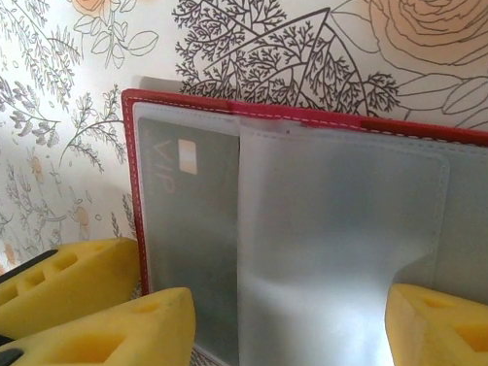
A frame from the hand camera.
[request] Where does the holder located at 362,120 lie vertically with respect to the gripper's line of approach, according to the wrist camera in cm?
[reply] up 4 centimeters
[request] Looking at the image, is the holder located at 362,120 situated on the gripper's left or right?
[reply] right
